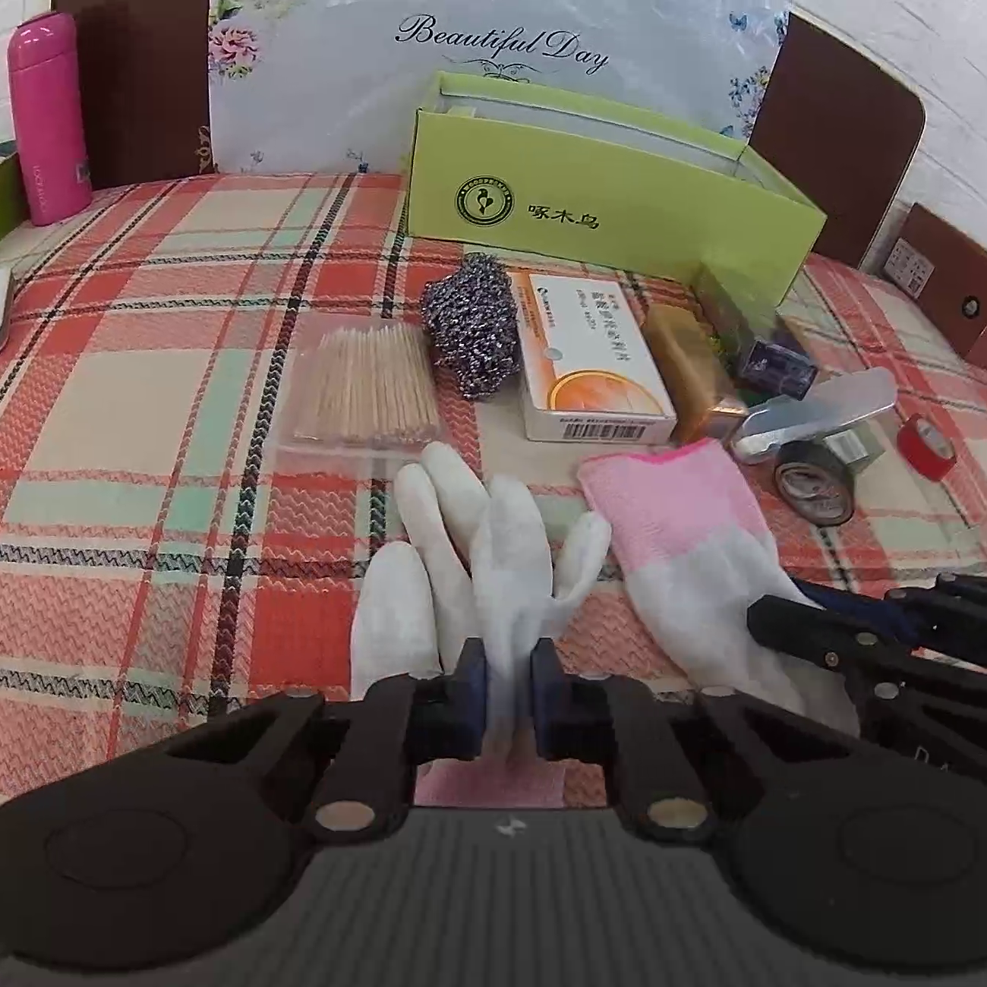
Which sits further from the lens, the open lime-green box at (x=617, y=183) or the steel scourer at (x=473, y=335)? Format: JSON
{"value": "open lime-green box"}
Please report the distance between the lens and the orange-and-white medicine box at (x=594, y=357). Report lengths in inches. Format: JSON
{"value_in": 9.9}
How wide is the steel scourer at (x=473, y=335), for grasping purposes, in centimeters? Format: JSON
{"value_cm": 3.9}
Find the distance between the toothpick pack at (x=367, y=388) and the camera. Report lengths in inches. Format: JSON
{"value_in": 9.1}
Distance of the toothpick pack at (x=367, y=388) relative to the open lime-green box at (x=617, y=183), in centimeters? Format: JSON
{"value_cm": 20.6}
